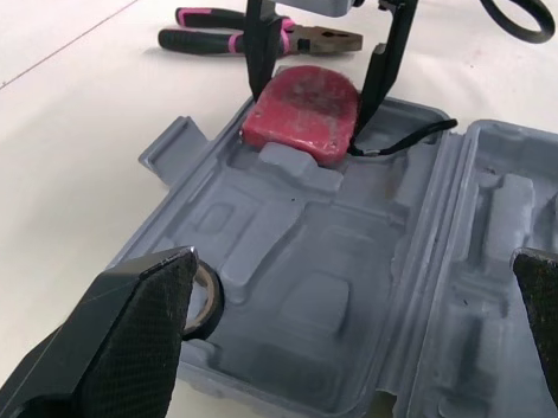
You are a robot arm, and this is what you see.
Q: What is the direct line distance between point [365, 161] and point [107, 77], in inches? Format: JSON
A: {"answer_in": 8.1}
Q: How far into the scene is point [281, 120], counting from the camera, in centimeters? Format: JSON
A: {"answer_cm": 26.5}
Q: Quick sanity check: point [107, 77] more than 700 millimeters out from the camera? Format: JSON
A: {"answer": false}
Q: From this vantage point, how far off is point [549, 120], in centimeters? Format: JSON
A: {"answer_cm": 29.7}
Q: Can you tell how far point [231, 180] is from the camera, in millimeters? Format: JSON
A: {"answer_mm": 250}
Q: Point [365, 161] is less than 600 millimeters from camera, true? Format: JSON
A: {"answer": true}
